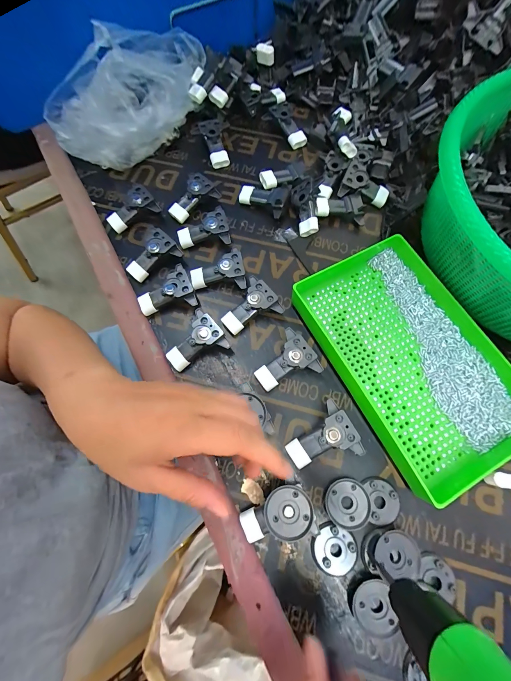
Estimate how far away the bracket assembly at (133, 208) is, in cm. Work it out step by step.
Endpoints: (108, 225), (152, 195)
True size: about 6.9 cm
Size in the image = sqrt((152 - 108)^2 + (225 - 195)^2) = 53 px
Focal length: about 270 px
Distance = focal length * true size / size in the image = 270 * 6.9 / 53 = 35.2 cm
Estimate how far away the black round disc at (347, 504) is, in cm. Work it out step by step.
Endpoints: (348, 478), (348, 530)
True size: about 5.1 cm
Size in the image = 530 - 478 = 52 px
Distance = focal length * true size / size in the image = 270 * 5.1 / 52 = 26.5 cm
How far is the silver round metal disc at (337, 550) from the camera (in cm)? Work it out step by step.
Endpoints: (332, 523), (332, 576)
True size: about 4.9 cm
Size in the image = 576 - 523 = 53 px
Distance = focal length * true size / size in the image = 270 * 4.9 / 53 = 25.0 cm
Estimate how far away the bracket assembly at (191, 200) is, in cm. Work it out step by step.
Endpoints: (209, 179), (180, 224)
True size: about 7.0 cm
Size in the image = sqrt((209 - 180)^2 + (224 - 179)^2) = 54 px
Distance = focal length * true size / size in the image = 270 * 7.0 / 54 = 35.0 cm
